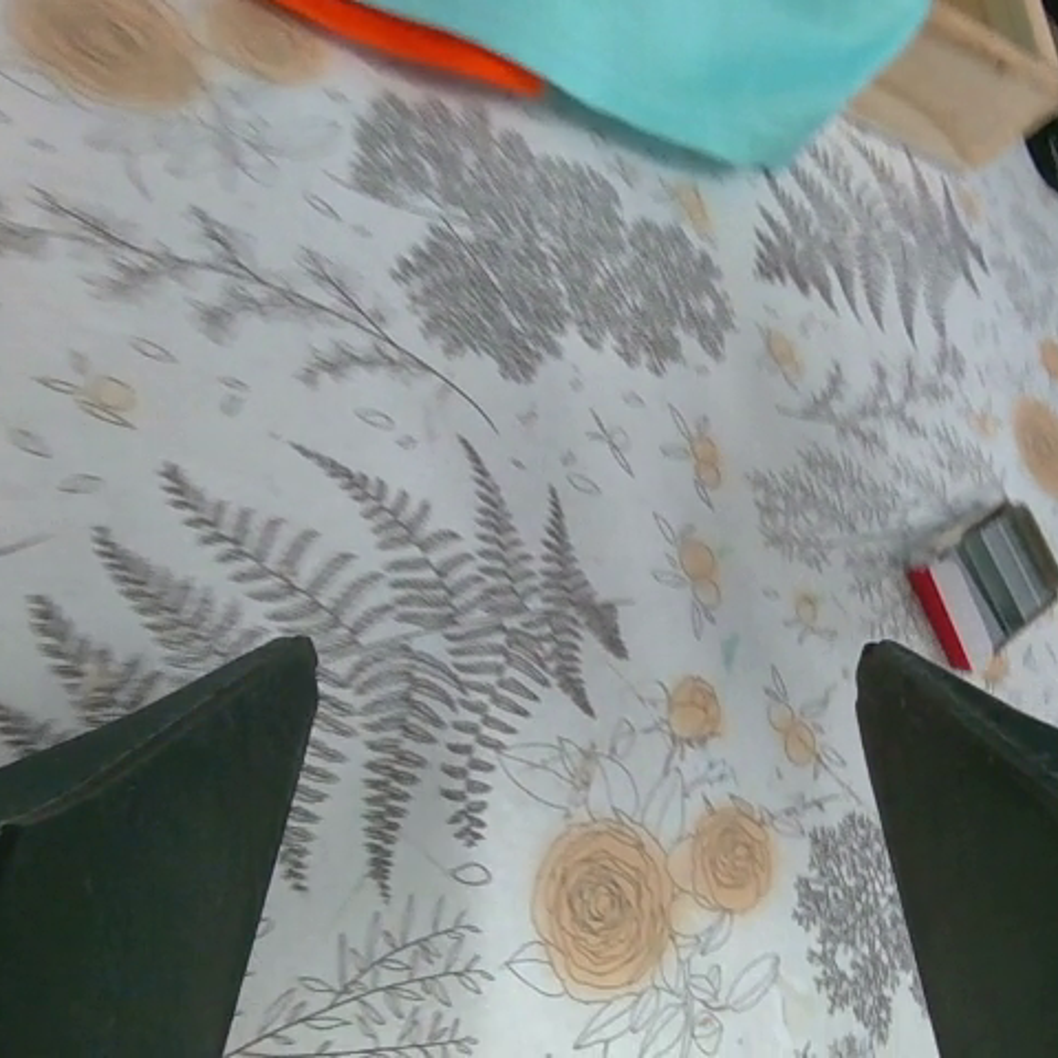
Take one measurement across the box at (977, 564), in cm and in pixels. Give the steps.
Physical size ~ 4.5 cm
Edges: (957, 523), (1013, 635)
Size in the image = sqrt((1013 - 957)**2 + (635 - 523)**2) = 125 px
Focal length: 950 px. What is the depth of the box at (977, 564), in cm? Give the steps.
Depth = focal length * physical size / size in the image = 950 * 4.5 / 125 = 34.2 cm
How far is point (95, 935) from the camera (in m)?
0.085
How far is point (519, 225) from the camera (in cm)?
27.7
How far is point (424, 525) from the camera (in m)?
0.229
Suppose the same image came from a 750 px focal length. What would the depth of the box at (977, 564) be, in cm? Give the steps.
Depth = focal length * physical size / size in the image = 750 * 4.5 / 125 = 27.0 cm
